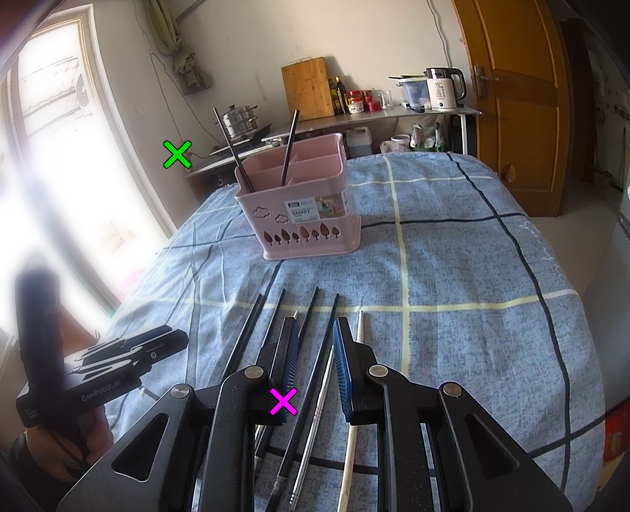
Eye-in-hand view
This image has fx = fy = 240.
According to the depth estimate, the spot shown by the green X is 136cm from the camera.
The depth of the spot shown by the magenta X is 7cm.
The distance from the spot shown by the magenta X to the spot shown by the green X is 178cm.
